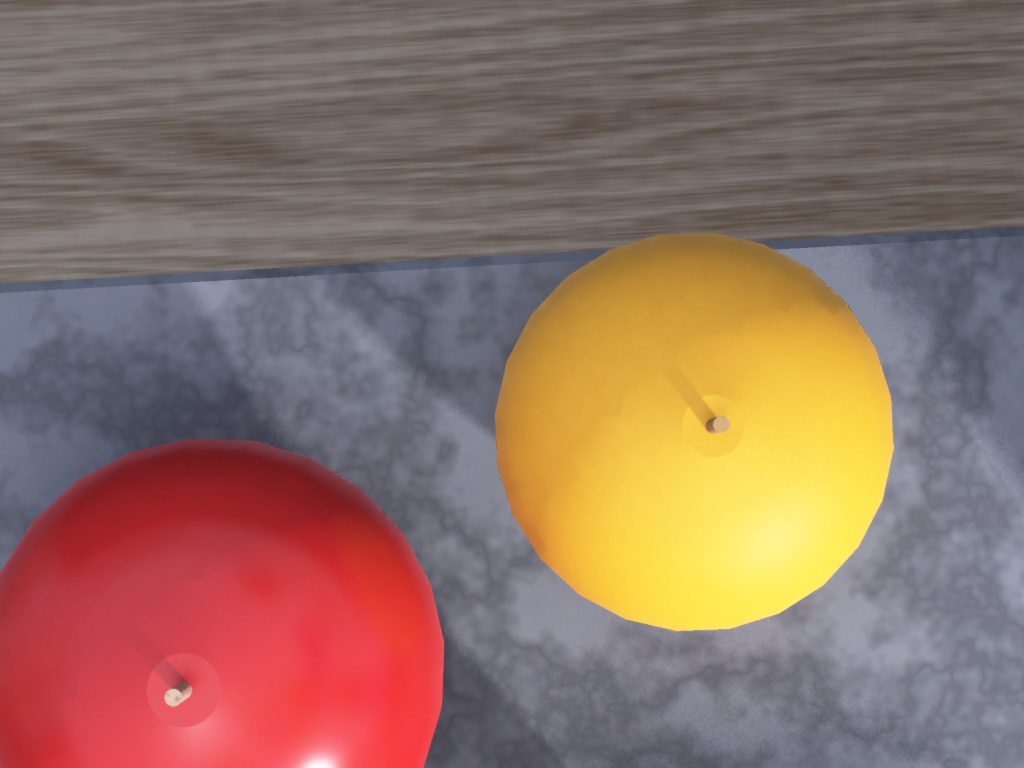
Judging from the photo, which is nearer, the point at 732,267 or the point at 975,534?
the point at 732,267

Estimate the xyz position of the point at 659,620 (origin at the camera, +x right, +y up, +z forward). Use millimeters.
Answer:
(24, -39, 330)

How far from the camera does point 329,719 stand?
0.304 m

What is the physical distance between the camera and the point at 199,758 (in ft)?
0.981

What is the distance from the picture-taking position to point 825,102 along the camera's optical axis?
1.003 m

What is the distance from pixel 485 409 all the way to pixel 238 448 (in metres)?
0.062

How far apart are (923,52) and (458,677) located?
0.708 metres

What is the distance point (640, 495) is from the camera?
312 mm

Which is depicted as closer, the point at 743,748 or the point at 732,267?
the point at 732,267

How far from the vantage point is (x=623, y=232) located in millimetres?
999

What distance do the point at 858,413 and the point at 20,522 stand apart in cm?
15.6

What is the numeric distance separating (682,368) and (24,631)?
11.0 centimetres

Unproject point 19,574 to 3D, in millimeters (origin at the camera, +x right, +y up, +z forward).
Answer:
(-78, -30, 315)

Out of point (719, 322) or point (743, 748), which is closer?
point (719, 322)

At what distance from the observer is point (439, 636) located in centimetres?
32.9

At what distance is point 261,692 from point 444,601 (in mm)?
75

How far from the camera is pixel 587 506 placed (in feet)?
1.038

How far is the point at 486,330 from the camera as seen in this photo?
0.373 metres

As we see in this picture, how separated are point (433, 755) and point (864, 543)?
0.089 m

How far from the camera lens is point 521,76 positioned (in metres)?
1.002

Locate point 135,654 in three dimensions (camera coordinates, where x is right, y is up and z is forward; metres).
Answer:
(-0.056, -0.041, 0.299)
